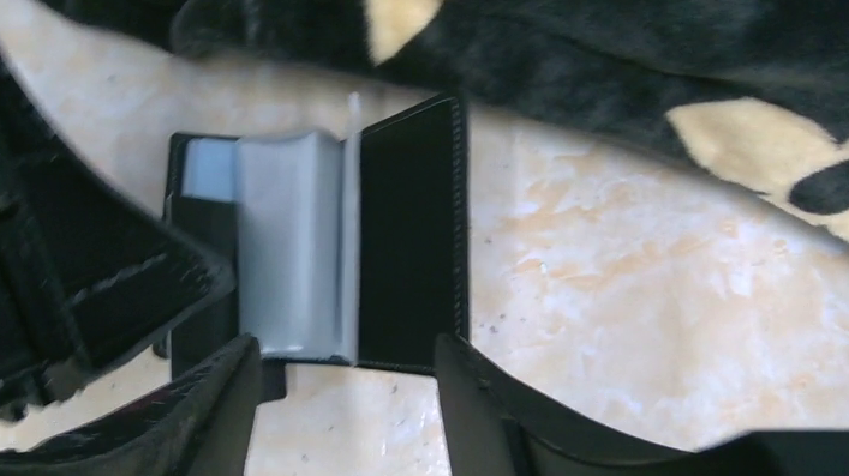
> How should I move, left or right, to get my gripper in line with the black card holder near x=414, y=211?
right
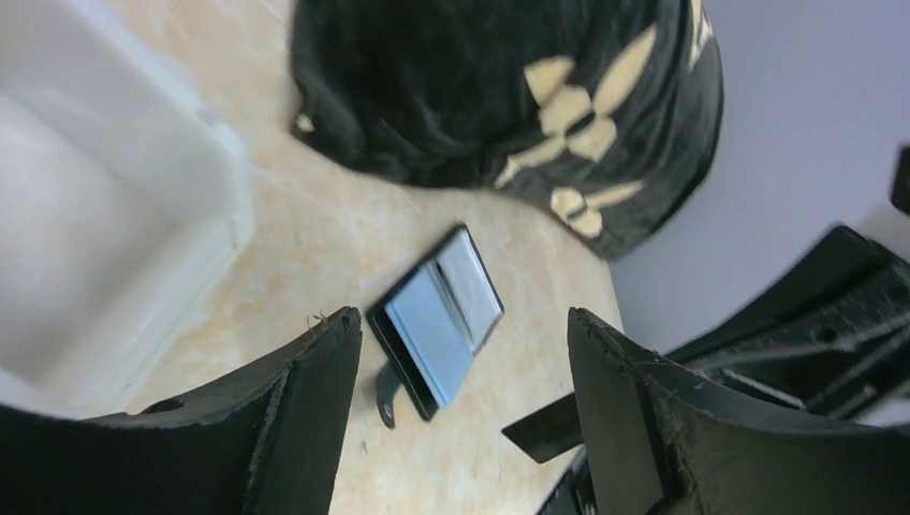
> How should I move, left or right, to get my gripper in line with the pale plastic tray near x=128, y=211?
left
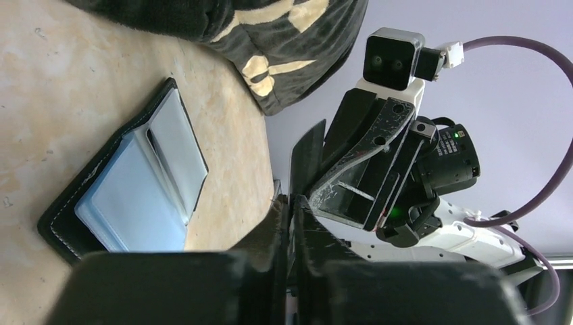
> How should I move, left or right, to get my gripper in line with the card holder near x=62, y=229?
left
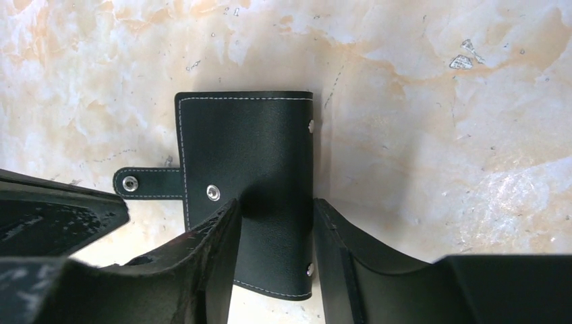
> How should I move, left or right, to get my gripper in line with the small metal stud near x=129, y=182?
left
